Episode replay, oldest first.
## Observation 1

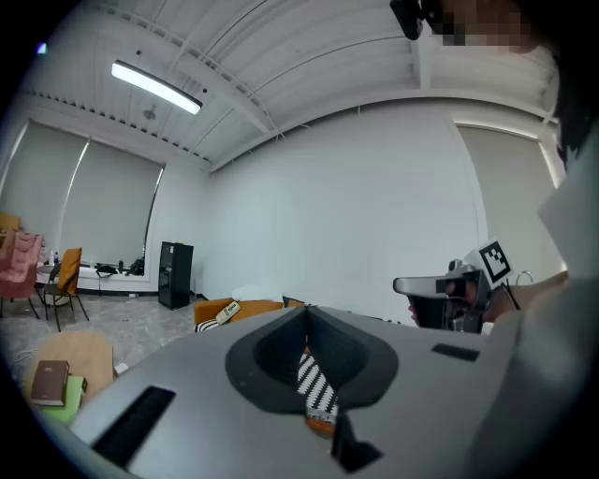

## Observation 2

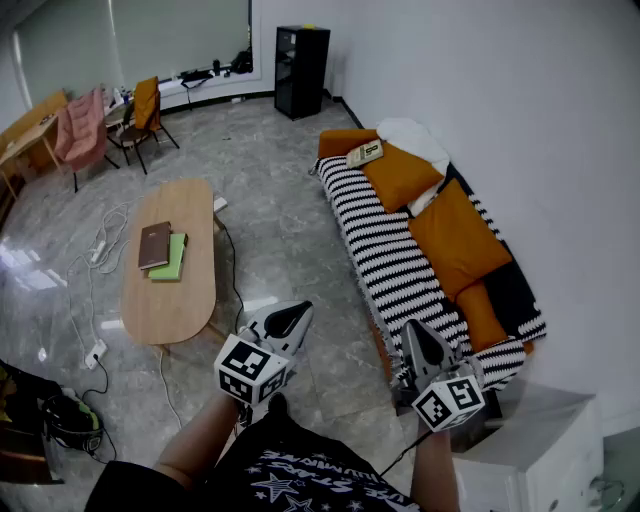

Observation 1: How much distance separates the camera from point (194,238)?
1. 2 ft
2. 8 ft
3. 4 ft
2
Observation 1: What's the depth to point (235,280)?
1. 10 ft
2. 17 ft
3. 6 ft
3
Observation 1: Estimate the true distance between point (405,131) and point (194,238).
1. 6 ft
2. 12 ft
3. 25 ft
2
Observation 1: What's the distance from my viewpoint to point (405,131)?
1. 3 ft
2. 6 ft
1
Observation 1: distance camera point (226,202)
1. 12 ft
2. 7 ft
2
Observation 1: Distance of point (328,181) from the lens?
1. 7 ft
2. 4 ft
2
